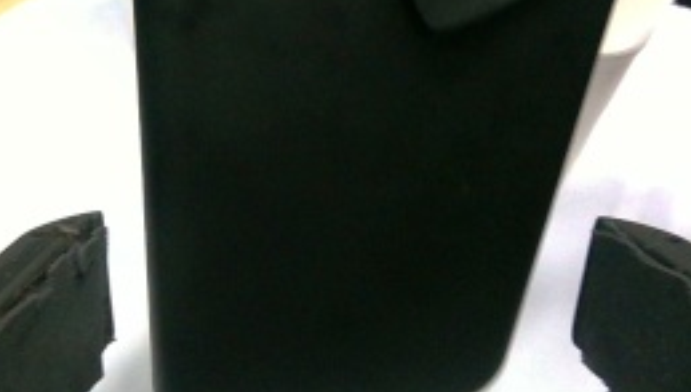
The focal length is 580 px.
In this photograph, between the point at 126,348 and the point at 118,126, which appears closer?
the point at 126,348

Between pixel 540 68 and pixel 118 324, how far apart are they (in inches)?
8.08

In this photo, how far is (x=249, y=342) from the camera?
8.8cm

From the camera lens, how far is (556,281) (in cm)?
25.9

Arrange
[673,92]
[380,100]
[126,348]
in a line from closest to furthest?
[380,100] → [126,348] → [673,92]

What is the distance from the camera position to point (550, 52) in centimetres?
8.2

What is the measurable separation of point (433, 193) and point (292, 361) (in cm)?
3.4

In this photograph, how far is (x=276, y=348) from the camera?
89mm

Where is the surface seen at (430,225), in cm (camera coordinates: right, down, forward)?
(1.2, 0.4, 8.8)

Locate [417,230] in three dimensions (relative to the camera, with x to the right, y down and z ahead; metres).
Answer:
(0.011, 0.005, 0.088)

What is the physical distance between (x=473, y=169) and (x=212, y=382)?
5.3 centimetres

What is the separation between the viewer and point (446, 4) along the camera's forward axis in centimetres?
7.2

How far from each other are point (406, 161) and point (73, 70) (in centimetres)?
31.7

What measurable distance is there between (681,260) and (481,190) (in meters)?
0.029

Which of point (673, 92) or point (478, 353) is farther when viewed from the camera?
point (673, 92)

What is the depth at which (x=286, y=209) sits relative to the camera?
83 mm

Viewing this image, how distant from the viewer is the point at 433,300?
0.298 feet

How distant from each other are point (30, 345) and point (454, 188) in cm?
6.0

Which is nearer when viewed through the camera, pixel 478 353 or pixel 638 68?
pixel 478 353

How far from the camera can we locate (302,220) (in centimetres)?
8.4

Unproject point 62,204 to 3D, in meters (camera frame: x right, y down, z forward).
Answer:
(-0.139, 0.004, 0.273)

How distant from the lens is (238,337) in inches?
3.45

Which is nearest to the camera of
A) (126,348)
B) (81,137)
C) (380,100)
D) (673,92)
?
(380,100)
